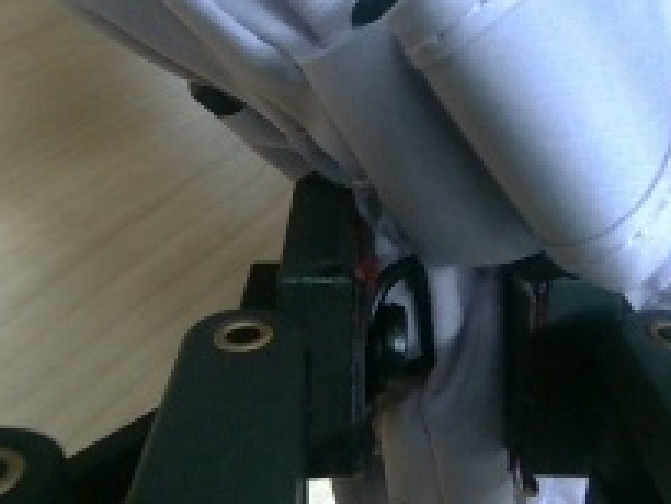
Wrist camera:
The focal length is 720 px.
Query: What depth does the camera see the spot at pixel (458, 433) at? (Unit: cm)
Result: 9 cm
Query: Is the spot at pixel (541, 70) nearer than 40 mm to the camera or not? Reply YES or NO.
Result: NO
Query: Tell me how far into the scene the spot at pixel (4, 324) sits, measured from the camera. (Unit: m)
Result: 0.17 m
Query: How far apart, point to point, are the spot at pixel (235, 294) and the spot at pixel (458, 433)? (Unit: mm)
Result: 109 mm
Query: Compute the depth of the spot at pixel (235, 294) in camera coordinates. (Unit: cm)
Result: 19 cm
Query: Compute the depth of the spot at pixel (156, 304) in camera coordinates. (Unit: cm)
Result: 18 cm
